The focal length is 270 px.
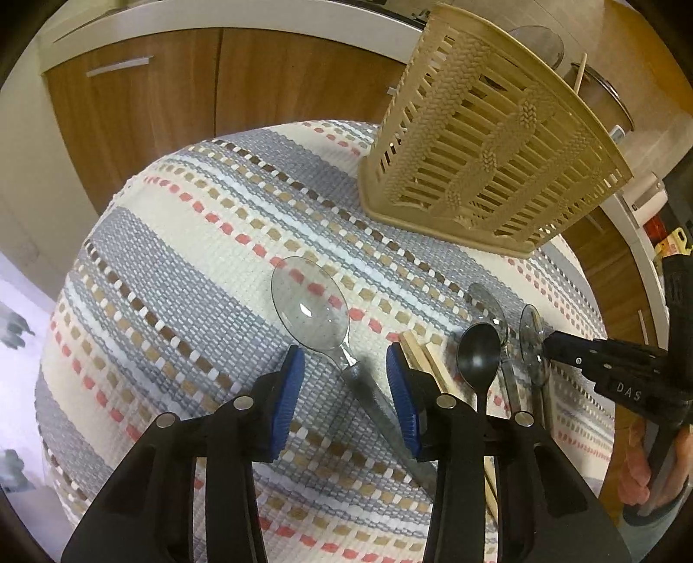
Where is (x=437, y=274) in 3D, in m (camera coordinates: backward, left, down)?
(-0.176, -0.062, -0.008)

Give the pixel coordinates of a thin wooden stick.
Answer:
[581,73]

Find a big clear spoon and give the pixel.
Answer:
[312,307]

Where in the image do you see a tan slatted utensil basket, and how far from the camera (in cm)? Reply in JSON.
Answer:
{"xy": [489, 143], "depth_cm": 11.1}

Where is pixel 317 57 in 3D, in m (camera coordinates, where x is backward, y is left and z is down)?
(-0.232, 0.035, -0.277)

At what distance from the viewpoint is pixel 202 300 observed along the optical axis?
12.5cm

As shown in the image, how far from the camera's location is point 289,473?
103 mm

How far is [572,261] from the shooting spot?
0.260m

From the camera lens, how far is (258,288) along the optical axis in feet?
0.451

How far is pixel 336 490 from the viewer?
0.344 feet

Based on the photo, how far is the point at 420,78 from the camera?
4.06 inches

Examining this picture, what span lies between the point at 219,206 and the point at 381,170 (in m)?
0.105

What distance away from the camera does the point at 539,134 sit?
0.096m

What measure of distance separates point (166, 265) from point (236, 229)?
0.047m

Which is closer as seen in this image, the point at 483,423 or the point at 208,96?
the point at 483,423

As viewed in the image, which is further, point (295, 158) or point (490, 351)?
point (295, 158)

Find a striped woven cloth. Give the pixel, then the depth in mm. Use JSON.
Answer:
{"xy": [182, 269], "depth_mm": 128}

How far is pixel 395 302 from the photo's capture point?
0.517 feet

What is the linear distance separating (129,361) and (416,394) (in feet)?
0.447

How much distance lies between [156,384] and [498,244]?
0.257 m

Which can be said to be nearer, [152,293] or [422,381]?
[422,381]
